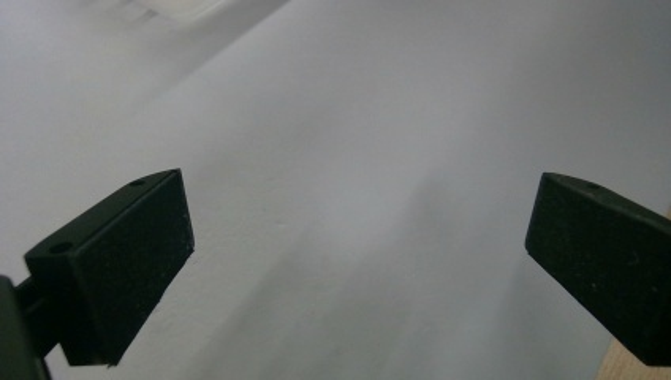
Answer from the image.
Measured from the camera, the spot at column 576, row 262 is 6.5 centimeters away.
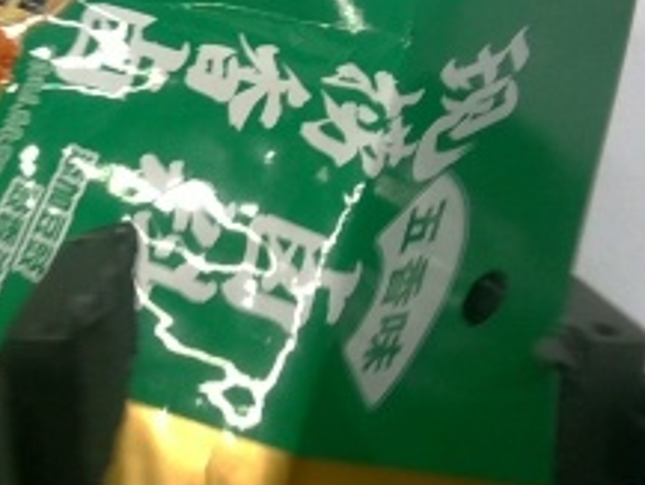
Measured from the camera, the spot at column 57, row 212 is 11.6 centimeters away.
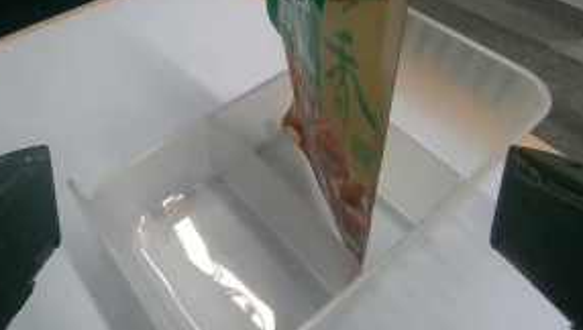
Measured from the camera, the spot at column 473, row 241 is 30.2 centimeters away.
